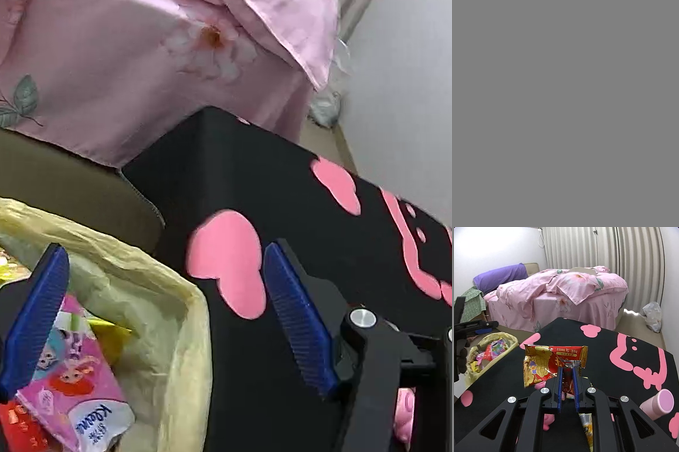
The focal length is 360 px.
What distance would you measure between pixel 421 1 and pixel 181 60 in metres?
1.588

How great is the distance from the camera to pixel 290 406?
19.9 centimetres

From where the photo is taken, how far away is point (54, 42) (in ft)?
1.206

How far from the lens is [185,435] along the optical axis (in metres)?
0.154

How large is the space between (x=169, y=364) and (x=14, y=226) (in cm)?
11.9

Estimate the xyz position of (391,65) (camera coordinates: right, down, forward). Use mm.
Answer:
(827, -718, 1482)

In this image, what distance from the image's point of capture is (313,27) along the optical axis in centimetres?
34.1

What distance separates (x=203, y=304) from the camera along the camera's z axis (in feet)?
0.670

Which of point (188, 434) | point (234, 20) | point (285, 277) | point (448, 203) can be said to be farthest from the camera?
point (448, 203)

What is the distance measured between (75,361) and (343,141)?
1780mm

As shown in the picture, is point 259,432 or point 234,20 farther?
point 234,20

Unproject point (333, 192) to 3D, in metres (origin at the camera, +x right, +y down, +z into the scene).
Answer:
(0.120, -0.033, 0.385)

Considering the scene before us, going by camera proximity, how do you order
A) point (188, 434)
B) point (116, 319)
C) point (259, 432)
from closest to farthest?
1. point (188, 434)
2. point (259, 432)
3. point (116, 319)

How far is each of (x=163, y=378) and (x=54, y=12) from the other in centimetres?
41.0

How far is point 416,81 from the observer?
1.284 m

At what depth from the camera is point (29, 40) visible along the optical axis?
363 millimetres

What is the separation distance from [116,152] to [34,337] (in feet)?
1.462

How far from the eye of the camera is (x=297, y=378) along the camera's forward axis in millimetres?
215

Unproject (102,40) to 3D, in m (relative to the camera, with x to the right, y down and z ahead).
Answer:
(-0.144, -0.221, 0.370)

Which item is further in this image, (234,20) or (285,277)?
(234,20)

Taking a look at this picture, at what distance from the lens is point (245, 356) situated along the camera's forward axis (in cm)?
20.4

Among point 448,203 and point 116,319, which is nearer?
point 116,319

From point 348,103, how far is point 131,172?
170.0 centimetres
